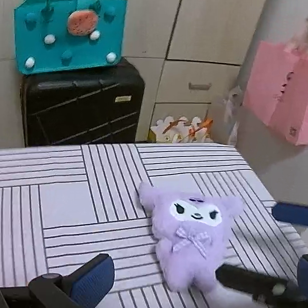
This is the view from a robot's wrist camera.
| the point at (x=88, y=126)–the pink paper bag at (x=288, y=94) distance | 58.6 centimetres |
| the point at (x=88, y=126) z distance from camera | 86.5 centimetres |
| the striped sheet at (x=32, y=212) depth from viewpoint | 27.8 centimetres |
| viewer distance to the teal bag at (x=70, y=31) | 70.4 centimetres |
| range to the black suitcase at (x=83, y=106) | 81.9 centimetres |
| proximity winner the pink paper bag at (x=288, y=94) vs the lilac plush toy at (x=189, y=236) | the lilac plush toy |
